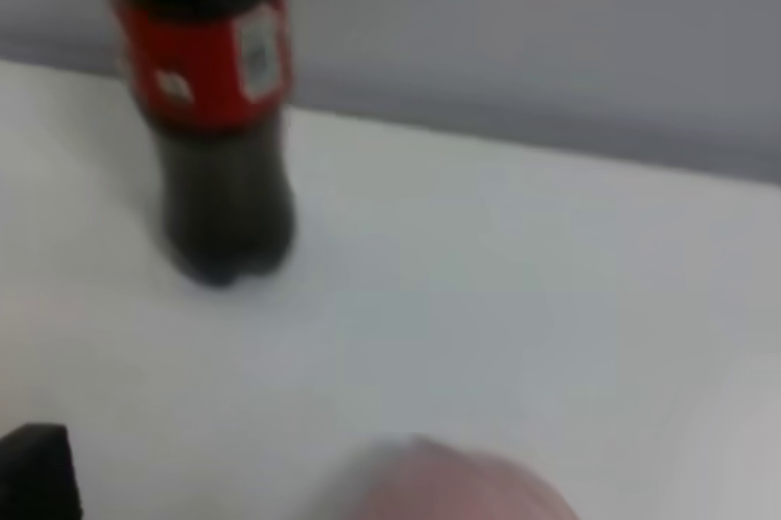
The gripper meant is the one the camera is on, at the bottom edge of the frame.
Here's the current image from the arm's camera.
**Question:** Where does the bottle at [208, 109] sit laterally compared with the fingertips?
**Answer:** Something like 0.083 m to the left.

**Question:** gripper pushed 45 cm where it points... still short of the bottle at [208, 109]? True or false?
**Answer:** false

